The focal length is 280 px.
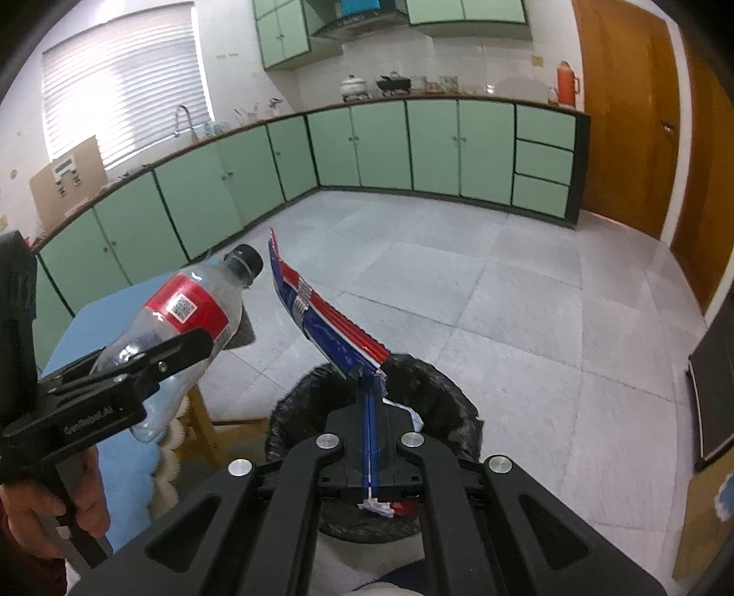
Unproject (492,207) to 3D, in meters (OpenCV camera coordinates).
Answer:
(0.843, -0.707, 1.676)

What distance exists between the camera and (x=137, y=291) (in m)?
0.446

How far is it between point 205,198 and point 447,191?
5.384 ft

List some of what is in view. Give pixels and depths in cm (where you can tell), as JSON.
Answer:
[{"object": "wooden door", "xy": [623, 115]}, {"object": "black bag", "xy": [435, 394], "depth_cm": 47.2}, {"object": "grey tiled floor", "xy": [504, 284], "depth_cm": 110.9}]

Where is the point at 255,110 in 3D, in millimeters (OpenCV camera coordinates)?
(-1043, -1878, 1961)

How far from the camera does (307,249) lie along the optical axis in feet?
5.103

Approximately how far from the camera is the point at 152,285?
452 mm

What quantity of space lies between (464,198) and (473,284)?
93.5cm

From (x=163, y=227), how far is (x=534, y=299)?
79.97 inches

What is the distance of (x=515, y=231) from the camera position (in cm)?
145.4

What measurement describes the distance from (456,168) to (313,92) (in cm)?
187.3

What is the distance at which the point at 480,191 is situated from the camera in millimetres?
1654

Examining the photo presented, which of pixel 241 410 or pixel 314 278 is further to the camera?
pixel 314 278

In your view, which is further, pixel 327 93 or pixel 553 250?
pixel 327 93

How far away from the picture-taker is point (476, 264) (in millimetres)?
1239

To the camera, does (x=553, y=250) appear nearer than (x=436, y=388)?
No

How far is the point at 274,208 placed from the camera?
208.0 centimetres

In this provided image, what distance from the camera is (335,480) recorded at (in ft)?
0.219
